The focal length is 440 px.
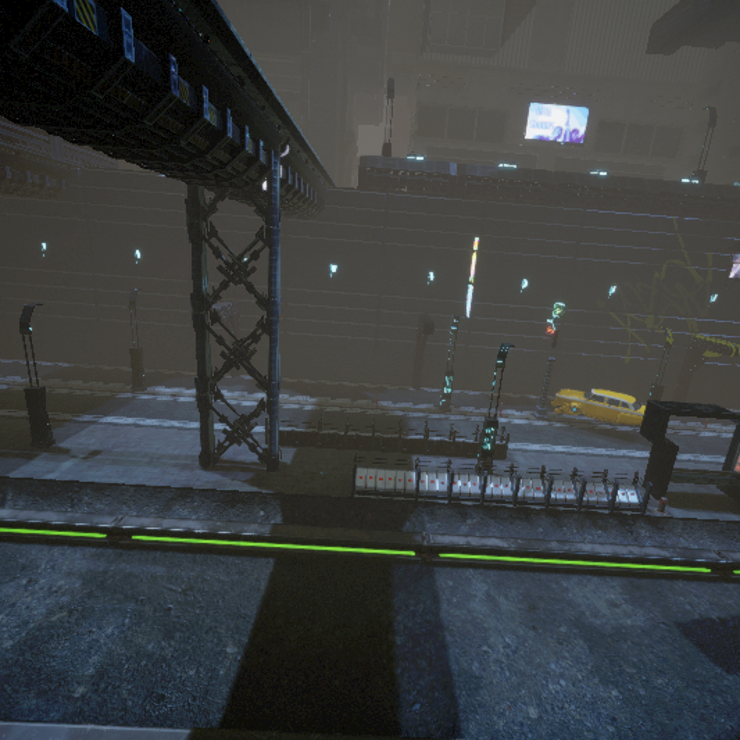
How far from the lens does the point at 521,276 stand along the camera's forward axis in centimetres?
2820

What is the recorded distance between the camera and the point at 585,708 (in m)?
9.67

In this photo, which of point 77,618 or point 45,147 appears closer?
point 77,618

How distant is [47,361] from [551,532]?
105ft

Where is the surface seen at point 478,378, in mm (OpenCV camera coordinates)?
(7403, 623, 29936)

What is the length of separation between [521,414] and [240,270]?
59.4ft

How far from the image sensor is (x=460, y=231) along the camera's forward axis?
27.6 meters

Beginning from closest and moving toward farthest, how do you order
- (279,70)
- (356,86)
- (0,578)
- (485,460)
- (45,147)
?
(0,578)
(485,460)
(45,147)
(279,70)
(356,86)

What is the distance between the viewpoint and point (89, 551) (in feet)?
45.9

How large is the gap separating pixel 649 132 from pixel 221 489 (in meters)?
45.9

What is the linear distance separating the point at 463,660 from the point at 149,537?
10.3 metres

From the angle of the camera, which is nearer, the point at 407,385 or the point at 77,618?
the point at 77,618

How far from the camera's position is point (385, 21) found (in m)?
44.0

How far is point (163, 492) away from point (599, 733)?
14508 millimetres

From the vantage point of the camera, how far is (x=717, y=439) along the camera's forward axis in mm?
23886

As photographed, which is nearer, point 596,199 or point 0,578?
point 0,578

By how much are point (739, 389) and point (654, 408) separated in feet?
64.3

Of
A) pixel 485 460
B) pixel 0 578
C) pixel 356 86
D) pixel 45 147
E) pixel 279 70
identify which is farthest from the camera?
pixel 356 86

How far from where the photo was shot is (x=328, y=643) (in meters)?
11.1

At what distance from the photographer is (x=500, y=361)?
17.0 metres

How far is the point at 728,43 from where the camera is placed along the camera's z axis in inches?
1655

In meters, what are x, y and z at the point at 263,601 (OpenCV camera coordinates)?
(-2.99, 6.55, 12.33)

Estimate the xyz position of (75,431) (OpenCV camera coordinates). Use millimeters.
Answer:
(-12971, 2749, 19999)
